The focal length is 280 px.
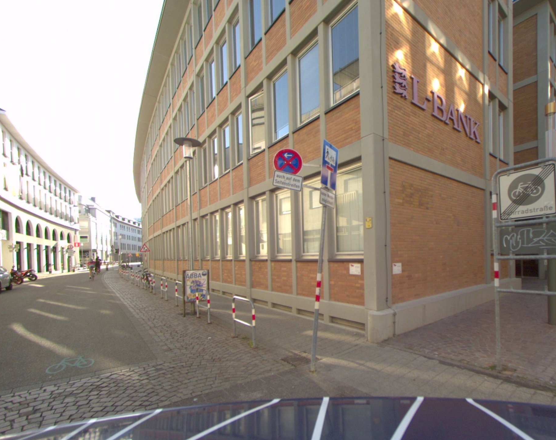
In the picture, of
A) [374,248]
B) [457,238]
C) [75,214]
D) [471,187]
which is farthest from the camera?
[75,214]

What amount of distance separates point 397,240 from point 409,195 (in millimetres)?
1047

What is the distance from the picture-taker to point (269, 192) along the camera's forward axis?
12.7ft

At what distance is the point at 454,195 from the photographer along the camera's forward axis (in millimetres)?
6612

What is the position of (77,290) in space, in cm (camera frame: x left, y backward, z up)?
(1058, -1685, -392)

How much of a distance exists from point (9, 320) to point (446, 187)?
12.4 m

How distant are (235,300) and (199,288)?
2325mm

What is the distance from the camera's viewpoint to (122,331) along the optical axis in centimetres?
702

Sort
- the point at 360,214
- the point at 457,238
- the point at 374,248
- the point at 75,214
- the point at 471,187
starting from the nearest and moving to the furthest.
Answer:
the point at 374,248 → the point at 360,214 → the point at 457,238 → the point at 471,187 → the point at 75,214

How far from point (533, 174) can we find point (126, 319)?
59.4 ft

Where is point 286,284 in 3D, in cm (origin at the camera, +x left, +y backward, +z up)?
(-28, -725, -170)

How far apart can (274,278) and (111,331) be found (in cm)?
398

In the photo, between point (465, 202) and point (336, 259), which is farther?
point (465, 202)

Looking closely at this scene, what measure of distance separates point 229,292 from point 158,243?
53.3 feet

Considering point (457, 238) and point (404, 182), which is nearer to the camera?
point (404, 182)

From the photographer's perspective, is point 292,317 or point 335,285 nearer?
point 335,285

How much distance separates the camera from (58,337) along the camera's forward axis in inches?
262

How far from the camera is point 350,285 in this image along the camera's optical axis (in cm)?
529

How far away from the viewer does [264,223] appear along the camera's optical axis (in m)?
8.61

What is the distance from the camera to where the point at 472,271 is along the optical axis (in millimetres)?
7052

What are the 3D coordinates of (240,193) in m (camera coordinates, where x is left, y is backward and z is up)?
(1.11, -9.85, 0.84)

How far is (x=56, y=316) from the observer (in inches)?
363

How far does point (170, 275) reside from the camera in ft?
65.0
